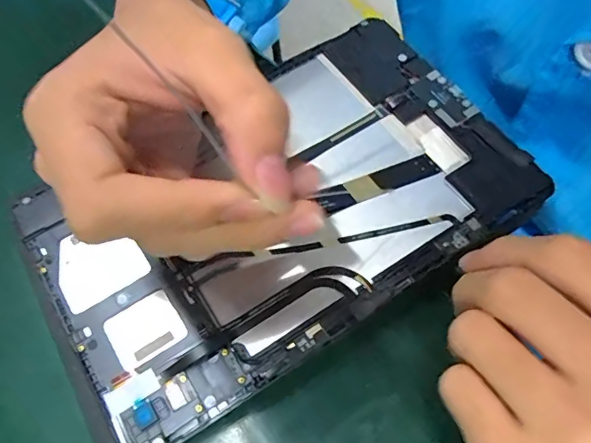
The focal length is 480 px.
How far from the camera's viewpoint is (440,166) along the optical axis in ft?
0.837

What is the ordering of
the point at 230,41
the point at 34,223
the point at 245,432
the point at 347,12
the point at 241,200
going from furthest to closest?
the point at 347,12 → the point at 34,223 → the point at 245,432 → the point at 230,41 → the point at 241,200

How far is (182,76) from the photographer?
16.5 centimetres

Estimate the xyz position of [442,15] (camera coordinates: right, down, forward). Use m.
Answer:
(0.085, -0.119, 0.287)

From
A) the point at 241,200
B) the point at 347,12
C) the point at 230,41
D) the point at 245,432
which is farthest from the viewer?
the point at 347,12

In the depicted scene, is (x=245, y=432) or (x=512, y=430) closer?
(x=512, y=430)

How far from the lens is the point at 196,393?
201 mm

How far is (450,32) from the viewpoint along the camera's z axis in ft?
0.939

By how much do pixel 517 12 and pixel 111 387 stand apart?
26.7 centimetres

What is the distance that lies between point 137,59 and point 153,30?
0.70 inches

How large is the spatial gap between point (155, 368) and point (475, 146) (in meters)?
0.196

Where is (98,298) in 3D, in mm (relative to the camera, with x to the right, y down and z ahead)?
(-95, 37, 223)

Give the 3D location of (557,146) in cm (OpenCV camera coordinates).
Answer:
(14.4, -4.1, 27.1)

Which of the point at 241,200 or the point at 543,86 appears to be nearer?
the point at 241,200

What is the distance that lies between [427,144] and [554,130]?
0.069 meters

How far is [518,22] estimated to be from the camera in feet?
0.827

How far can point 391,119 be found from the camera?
0.270 meters

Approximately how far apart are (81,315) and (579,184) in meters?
0.273

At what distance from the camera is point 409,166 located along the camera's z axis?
0.255 metres

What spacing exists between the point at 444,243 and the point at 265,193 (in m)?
0.117

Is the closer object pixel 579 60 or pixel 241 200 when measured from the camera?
pixel 241 200

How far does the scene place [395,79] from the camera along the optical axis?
28.0cm

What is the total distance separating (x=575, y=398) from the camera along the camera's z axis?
0.462 ft
